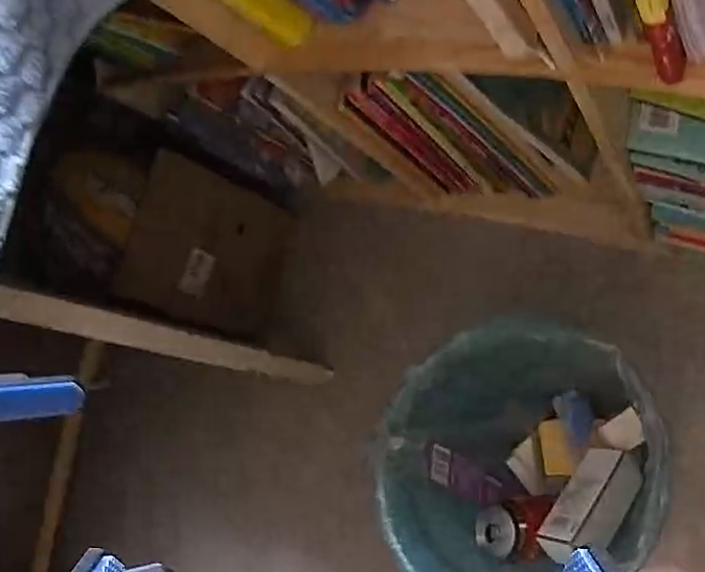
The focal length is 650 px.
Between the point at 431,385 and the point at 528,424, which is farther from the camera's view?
the point at 528,424

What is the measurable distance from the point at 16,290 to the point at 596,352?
1.582 feet

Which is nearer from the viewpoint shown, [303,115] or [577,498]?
[577,498]

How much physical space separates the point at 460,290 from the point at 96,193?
0.47 m

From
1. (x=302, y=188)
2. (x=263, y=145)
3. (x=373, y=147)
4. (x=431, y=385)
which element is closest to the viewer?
(x=431, y=385)

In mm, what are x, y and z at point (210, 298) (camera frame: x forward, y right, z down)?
(873, -195, 15)

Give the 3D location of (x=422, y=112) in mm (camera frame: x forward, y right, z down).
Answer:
(662, 73, -185)

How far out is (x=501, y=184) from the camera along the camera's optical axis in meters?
0.79

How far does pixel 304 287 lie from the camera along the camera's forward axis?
958 millimetres

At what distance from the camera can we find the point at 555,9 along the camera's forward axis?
13.89 inches

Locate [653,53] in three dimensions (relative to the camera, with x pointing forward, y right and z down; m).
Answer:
(0.345, 0.181, -0.148)

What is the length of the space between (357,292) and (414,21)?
0.48 m

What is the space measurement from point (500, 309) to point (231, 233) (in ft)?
1.24

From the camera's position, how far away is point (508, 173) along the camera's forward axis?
0.75 m

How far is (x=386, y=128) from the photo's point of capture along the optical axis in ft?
2.28

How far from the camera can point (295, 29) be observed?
539mm

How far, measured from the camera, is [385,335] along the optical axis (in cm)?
86.7

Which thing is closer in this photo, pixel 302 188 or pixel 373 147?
pixel 373 147

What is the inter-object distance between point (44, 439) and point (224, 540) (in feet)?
1.36

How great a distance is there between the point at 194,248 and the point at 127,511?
529 mm

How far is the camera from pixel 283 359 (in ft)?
2.68

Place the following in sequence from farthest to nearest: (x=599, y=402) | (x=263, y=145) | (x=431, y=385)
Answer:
(x=263, y=145) > (x=599, y=402) > (x=431, y=385)

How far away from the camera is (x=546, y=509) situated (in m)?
0.58
